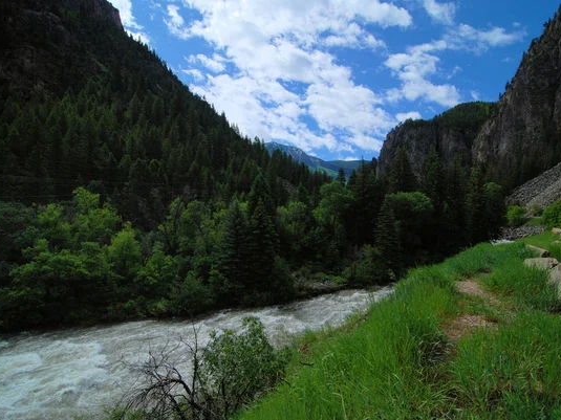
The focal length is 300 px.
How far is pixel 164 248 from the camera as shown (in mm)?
49076

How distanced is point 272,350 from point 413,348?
619 centimetres

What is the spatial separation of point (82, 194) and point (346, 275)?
47444 millimetres

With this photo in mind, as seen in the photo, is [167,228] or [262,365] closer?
[262,365]

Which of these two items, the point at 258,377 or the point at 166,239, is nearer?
the point at 258,377

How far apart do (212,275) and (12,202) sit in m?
33.4

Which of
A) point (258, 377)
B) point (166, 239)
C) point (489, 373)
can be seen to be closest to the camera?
point (489, 373)

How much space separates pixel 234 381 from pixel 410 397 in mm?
6197

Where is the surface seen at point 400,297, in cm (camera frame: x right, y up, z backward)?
(231, -170, -580)

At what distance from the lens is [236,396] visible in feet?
23.3

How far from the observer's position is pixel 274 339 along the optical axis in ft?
68.3

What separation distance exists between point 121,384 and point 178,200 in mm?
40505

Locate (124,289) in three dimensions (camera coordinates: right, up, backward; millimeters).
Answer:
(-18288, -9352, -35661)

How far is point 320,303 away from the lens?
1431 inches

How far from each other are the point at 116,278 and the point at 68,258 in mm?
5618

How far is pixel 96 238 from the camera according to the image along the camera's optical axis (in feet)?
148

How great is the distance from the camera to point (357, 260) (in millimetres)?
49095

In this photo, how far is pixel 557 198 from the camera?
7243cm

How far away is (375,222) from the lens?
55.9m

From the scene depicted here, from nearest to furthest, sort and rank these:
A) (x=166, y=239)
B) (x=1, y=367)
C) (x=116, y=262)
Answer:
1. (x=1, y=367)
2. (x=116, y=262)
3. (x=166, y=239)

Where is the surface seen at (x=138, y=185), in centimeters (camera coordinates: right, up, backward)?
(-3080, 522, -6626)

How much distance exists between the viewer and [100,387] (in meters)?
17.3

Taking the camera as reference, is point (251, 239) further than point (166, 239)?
No
